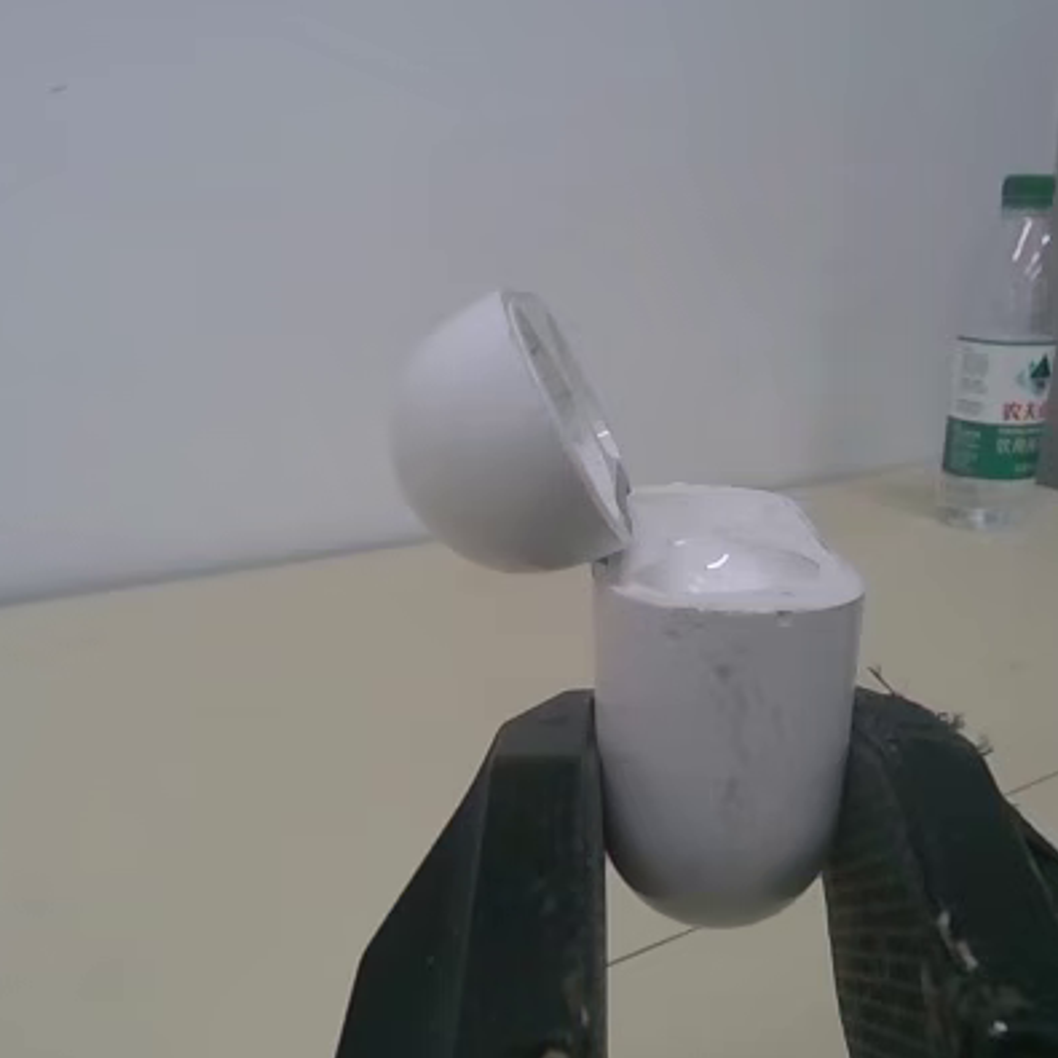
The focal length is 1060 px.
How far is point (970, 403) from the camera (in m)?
0.677
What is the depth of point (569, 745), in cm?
7.9
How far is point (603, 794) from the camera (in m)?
0.085
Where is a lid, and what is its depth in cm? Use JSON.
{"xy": [507, 462], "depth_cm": 7.4}
